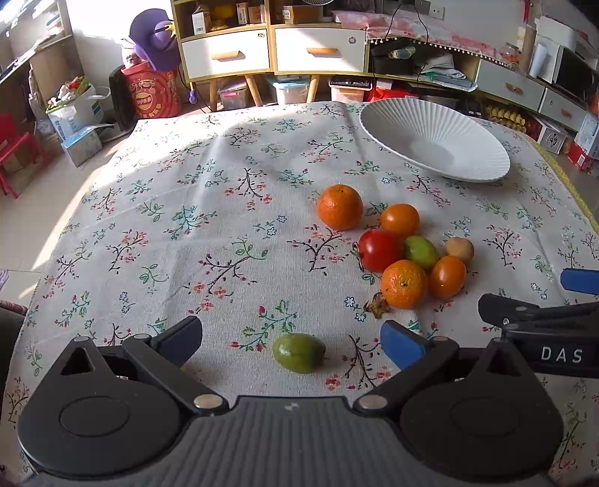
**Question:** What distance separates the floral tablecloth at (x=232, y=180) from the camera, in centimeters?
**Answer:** 30.2 cm

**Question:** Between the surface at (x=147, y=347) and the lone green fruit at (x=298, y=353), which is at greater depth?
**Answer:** The lone green fruit at (x=298, y=353)

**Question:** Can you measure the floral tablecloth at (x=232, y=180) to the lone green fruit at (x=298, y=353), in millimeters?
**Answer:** 211 mm

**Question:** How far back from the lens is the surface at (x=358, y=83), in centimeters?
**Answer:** 101.6 cm

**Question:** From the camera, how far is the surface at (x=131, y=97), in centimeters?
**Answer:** 105.6 cm

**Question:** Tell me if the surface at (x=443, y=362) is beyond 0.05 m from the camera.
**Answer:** Yes

